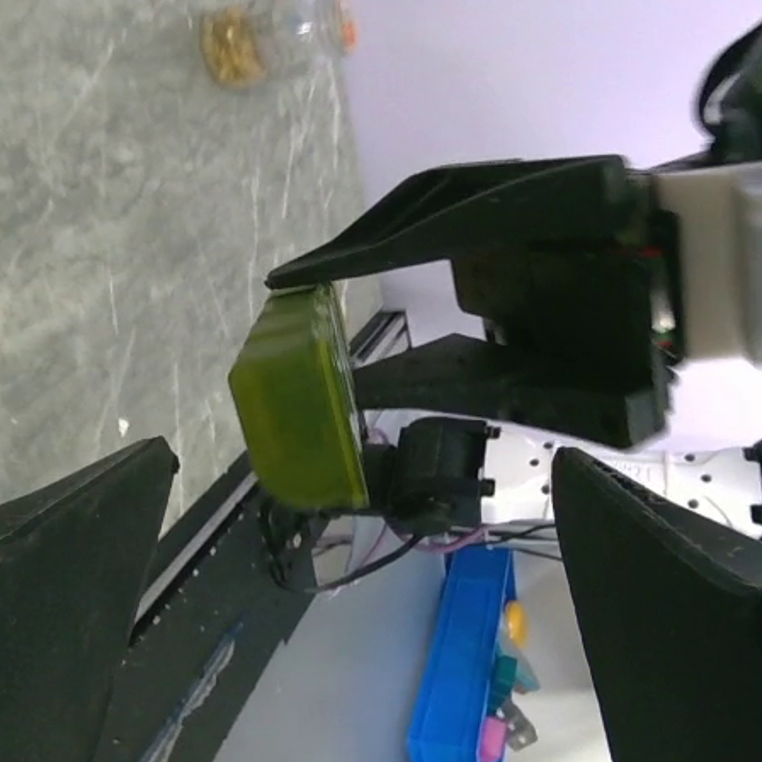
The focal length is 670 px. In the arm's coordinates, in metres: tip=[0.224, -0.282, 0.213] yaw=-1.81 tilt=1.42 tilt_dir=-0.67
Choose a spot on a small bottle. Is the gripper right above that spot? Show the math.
Small bottle: pixel (262, 39)
Spot straight below the gripper: (354, 455)
Error right in the picture ≈ 0.174 m (as if seen from straight overhead; perspective puts the point's pixel left of the landing spot)
Error up in the picture ≈ 0.291 m
Picture right, in the arm's axes = (cos(yaw), sin(yaw)) = (cos(-1.81), sin(-1.81)) = (-0.237, -0.972)
Picture up, in the arm's axes = (-sin(yaw), cos(yaw)) = (0.972, -0.237)
Move = error right × picture right + error up × picture up = 0.174 × (-0.237, -0.972) + 0.291 × (0.972, -0.237) = (0.242, -0.238) m
Target = tip + move = (0.224, -0.282) + (0.242, -0.238) = (0.466, -0.520) m
Length of the move = √(0.242² + (-0.238)²) = 0.339 m
Lined up (within 0.02 m)? 0.339 ≥ 0.02, so no
